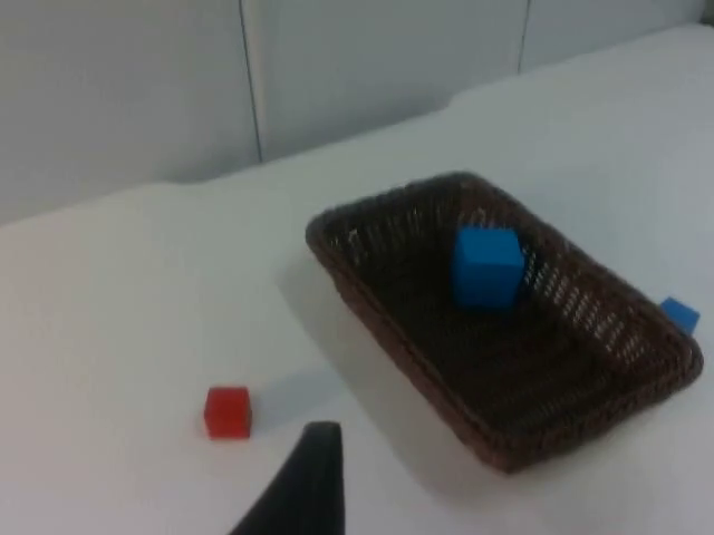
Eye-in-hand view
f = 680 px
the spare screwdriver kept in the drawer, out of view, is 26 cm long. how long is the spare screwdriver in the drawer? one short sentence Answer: the spare screwdriver is 26 cm long.
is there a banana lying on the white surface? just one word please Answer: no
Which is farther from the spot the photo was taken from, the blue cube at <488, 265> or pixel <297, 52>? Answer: pixel <297, 52>
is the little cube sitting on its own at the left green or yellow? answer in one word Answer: red
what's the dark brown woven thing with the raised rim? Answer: it's a basket.
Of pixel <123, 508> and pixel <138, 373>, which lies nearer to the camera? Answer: pixel <123, 508>
